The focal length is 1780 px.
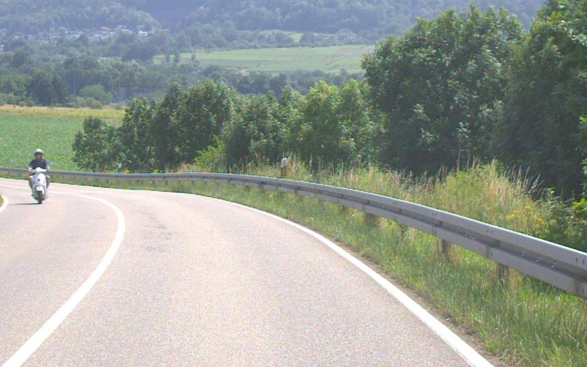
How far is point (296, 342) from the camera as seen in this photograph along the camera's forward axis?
1337cm

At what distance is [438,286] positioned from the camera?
1735 centimetres

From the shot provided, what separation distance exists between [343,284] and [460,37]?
1173 inches

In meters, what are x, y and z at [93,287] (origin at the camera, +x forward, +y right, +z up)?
(18.86, -2.13, -1.10)

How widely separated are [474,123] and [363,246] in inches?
849

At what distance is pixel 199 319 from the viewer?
15.3 meters

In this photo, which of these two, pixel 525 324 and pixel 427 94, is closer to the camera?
pixel 525 324

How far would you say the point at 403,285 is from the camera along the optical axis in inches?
726

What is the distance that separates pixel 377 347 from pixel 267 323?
208cm

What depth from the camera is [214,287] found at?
1881 centimetres

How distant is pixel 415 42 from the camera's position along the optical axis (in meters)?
48.4

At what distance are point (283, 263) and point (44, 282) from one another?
11.5ft

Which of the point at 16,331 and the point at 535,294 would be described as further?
the point at 535,294

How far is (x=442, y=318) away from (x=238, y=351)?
2.75 metres

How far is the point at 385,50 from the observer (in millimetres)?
49762

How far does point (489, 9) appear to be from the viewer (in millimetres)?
49002

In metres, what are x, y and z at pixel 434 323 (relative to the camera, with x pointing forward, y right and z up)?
(14.68, 1.16, -1.14)

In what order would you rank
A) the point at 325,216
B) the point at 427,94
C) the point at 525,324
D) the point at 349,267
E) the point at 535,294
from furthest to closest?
the point at 427,94
the point at 325,216
the point at 349,267
the point at 535,294
the point at 525,324

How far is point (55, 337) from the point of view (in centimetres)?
1392

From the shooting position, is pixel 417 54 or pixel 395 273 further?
pixel 417 54

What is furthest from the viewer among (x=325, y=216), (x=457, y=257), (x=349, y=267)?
(x=325, y=216)

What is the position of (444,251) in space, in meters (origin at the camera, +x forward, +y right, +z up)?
(20.09, 1.71, -0.76)

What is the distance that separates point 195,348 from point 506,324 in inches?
92.0
